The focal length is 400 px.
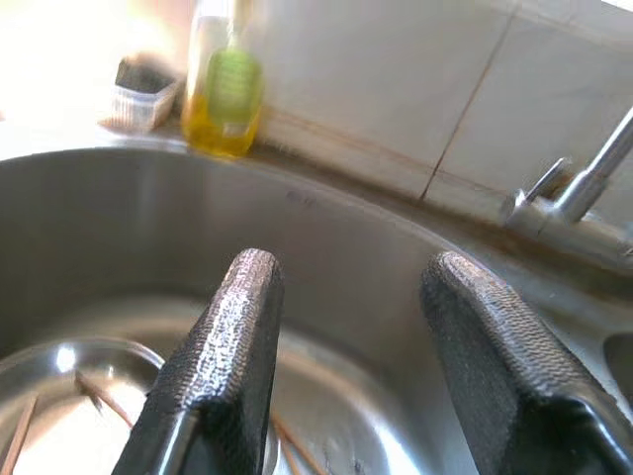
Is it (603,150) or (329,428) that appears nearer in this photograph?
(603,150)

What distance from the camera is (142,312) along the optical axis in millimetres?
414

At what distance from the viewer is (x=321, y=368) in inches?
17.34

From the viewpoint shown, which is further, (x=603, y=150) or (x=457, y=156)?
(x=457, y=156)

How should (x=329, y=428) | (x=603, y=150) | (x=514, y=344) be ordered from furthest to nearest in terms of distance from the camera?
(x=329, y=428)
(x=603, y=150)
(x=514, y=344)

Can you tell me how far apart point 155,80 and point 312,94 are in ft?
0.51

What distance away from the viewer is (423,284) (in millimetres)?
111

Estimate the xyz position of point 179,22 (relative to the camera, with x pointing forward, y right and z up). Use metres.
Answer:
(0.391, -0.136, 0.205)

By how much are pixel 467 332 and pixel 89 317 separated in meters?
0.40

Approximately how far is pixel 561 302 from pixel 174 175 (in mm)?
370

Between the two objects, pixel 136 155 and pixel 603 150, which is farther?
pixel 136 155

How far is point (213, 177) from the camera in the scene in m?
0.38

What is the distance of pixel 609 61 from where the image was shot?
351 millimetres

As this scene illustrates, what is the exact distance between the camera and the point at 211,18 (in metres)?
0.33

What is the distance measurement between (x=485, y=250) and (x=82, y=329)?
39.2cm

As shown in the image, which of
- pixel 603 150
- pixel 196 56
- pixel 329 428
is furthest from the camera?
pixel 329 428

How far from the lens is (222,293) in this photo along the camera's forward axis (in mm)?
76

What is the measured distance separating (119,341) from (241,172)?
7.90 inches

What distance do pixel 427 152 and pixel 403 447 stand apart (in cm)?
29.3

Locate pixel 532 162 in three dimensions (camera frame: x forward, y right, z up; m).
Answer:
(0.402, 0.215, 0.070)

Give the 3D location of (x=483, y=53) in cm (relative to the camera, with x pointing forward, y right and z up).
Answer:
(36.4, 15.0, 16.2)

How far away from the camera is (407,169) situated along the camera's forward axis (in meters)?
0.43

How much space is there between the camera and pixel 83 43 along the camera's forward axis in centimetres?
41.0
